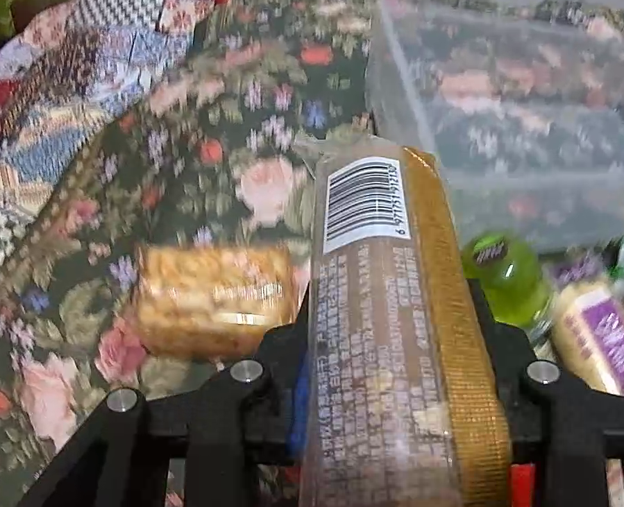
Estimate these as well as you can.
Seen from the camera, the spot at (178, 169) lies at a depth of 27 centimetres.
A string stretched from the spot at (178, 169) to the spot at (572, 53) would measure 31 centimetres.
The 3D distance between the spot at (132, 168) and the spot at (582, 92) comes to 40 centimetres.
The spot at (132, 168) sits 33 centimetres from the camera.
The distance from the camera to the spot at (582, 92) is 30 centimetres.
